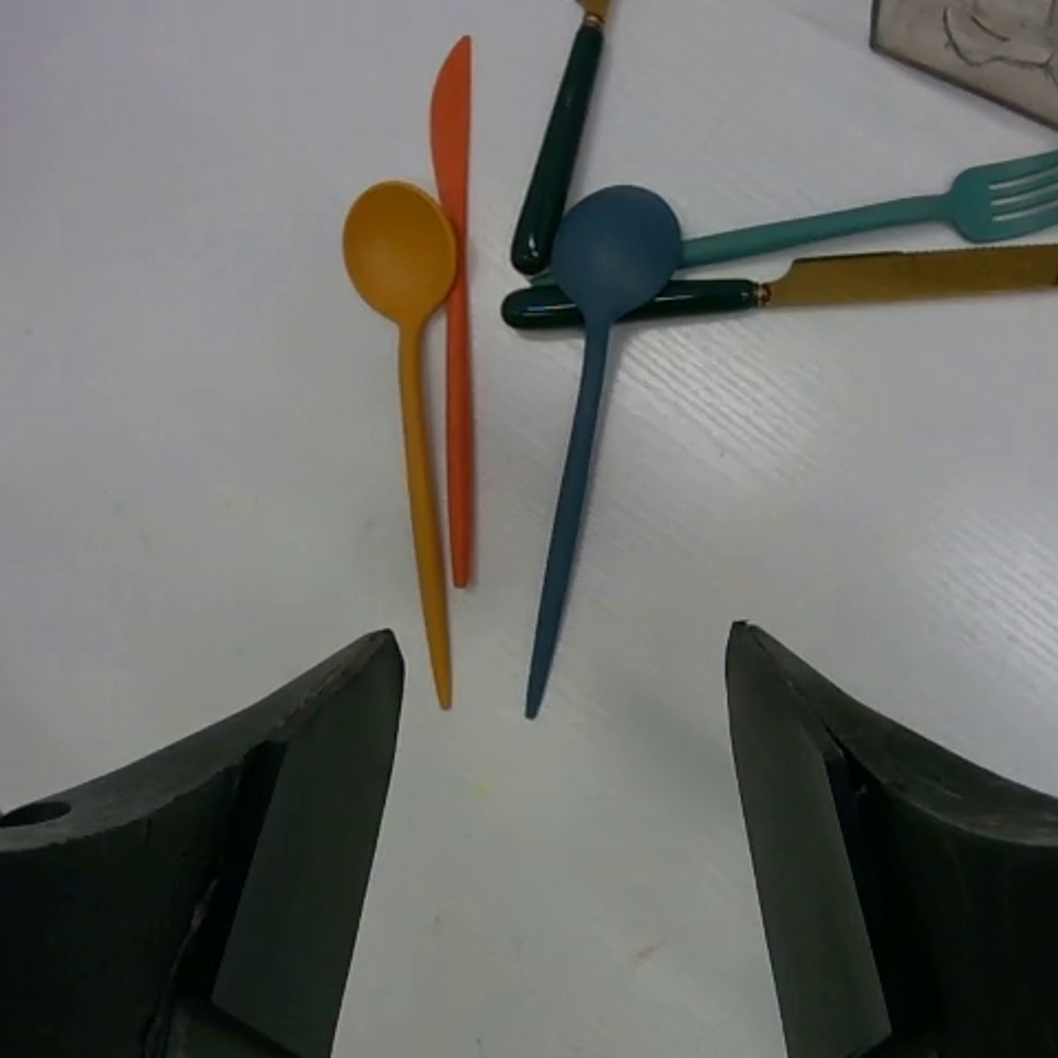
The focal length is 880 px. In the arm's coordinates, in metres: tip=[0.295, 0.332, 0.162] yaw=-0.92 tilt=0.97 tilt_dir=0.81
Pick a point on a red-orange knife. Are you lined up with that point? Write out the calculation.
Red-orange knife: pixel (452, 82)
Going straight down, the gripper lands at: (675, 625)
Gap right in the image: about -0.069 m
Gap up in the image: about 0.183 m
Image right, in the arm's axes = (cos(yaw), sin(yaw)) = (cos(-0.92), sin(-0.92)) = (0.606, -0.796)
Image up, in the arm's axes = (-sin(yaw), cos(yaw)) = (0.796, 0.606)
Move = gap right * image right + gap up * image up = -0.069 * (0.606, -0.796) + 0.183 * (0.796, 0.606) = (0.104, 0.166) m
Goal = tip + move = (0.295, 0.332) + (0.104, 0.166) = (0.399, 0.498) m
Length of the move = sqrt(0.104^2 + 0.166^2) = 0.196 m
Lined up (within 0.02 m)? 0.196 >= 0.02, so no
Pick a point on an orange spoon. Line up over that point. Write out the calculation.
Orange spoon: pixel (400, 241)
Going straight down, the gripper lands at: (675, 625)
Gap right in the image: about -0.087 m
Gap up in the image: about 0.129 m
Image right, in the arm's axes = (cos(yaw), sin(yaw)) = (cos(-0.92), sin(-0.92)) = (0.606, -0.796)
Image up, in the arm's axes = (-sin(yaw), cos(yaw)) = (0.796, 0.606)
Move = gap right * image right + gap up * image up = -0.087 * (0.606, -0.796) + 0.129 * (0.796, 0.606) = (0.050, 0.147) m
Goal = tip + move = (0.295, 0.332) + (0.050, 0.147) = (0.345, 0.479) m
Length of the move = sqrt(0.050^2 + 0.147^2) = 0.155 m
Lined up before the move (within 0.02 m)? 0.155 >= 0.02, so no
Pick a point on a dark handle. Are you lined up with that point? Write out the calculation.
Dark handle: pixel (547, 197)
Going straight down, the gripper lands at: (675, 625)
Gap right in the image: about -0.035 m
Gap up in the image: about 0.136 m
Image right, in the arm's axes = (cos(yaw), sin(yaw)) = (cos(-0.92), sin(-0.92)) = (0.606, -0.796)
Image up, in the arm's axes = (-sin(yaw), cos(yaw)) = (0.796, 0.606)
Move = gap right * image right + gap up * image up = -0.035 * (0.606, -0.796) + 0.136 * (0.796, 0.606) = (0.087, 0.110) m
Goal = tip + move = (0.295, 0.332) + (0.087, 0.110) = (0.382, 0.442) m
Length of the move = sqrt(0.087^2 + 0.110^2) = 0.140 m
Lined up (within 0.02 m)? 0.140 >= 0.02, so no
